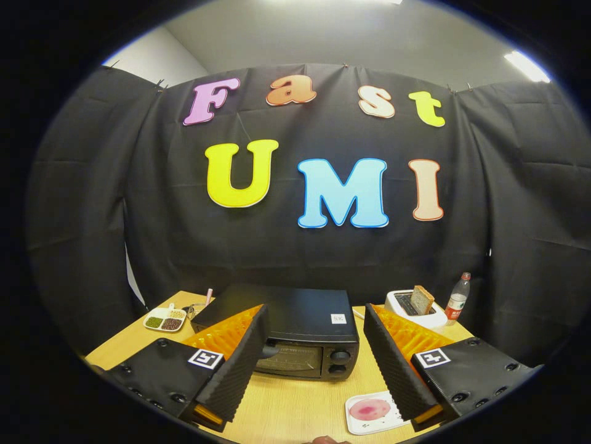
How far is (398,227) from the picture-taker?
71.1 cm

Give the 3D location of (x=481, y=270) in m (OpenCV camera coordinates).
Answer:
(0.900, 0.275, 0.617)

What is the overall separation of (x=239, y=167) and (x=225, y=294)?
0.539 meters

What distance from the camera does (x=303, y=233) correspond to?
0.739m

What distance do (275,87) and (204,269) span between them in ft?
3.252

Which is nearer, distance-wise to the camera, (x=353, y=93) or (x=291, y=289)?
(x=291, y=289)

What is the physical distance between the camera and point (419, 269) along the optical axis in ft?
2.335

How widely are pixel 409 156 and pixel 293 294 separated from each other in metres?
0.751

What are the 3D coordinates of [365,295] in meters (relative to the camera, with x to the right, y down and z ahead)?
(0.284, 0.348, 0.731)

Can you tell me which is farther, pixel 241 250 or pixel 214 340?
pixel 241 250

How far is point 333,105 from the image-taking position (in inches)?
28.04

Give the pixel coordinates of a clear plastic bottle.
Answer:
(458, 299)

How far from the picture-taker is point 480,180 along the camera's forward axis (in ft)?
2.001

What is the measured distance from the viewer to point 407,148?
0.694 metres

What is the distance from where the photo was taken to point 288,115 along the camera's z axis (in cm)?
72.5

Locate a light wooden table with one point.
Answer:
(290, 410)

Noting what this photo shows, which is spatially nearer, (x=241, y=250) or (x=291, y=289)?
(x=291, y=289)

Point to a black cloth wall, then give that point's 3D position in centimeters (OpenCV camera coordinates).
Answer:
[315, 246], at (7.4, 10.7, 73.8)

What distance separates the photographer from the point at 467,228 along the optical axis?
64.2 centimetres

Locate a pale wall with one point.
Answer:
[152, 61]

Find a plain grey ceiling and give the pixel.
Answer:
(321,34)

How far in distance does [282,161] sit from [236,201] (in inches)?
9.89

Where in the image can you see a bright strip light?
[527,66]
